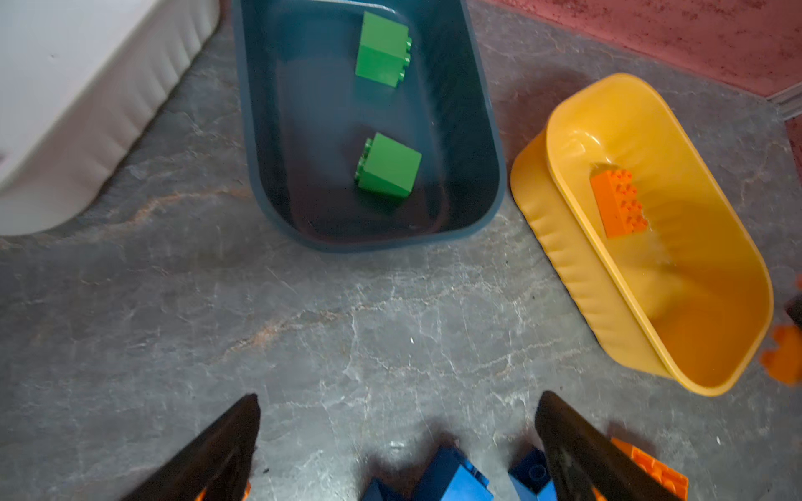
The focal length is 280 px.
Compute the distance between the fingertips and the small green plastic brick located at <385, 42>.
249 millimeters
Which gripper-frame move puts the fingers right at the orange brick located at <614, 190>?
right: 222 millimeters / up: 9 millimeters / forward: 216 millimeters
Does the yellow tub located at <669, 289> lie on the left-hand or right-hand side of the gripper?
right
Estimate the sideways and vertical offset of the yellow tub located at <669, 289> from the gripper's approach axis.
right: 297 millimeters / down: 86 millimeters
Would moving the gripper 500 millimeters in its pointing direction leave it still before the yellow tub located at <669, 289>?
no
